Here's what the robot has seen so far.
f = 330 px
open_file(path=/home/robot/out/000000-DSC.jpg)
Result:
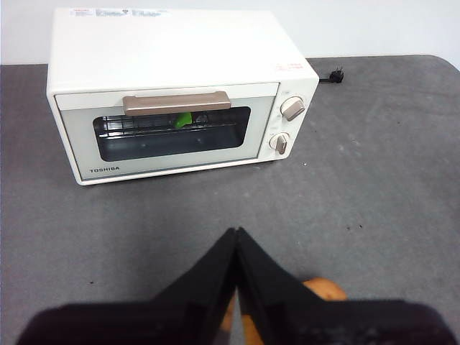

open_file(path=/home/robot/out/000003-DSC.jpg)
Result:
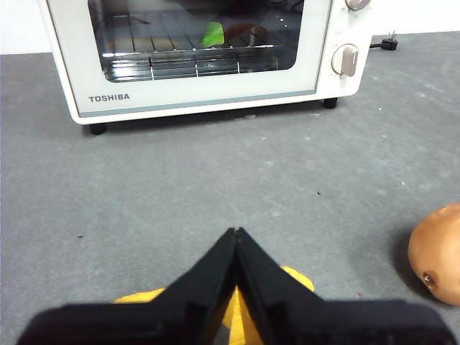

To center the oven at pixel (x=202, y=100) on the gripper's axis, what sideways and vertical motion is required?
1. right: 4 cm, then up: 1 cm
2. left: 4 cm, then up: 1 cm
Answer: 2.
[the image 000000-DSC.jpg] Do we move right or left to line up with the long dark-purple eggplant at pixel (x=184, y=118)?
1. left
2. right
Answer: 1.
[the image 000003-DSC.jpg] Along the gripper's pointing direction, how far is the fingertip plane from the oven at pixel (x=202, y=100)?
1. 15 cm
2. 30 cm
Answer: 2.
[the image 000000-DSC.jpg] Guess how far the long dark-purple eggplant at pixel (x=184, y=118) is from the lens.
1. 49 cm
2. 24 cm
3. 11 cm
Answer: 1.
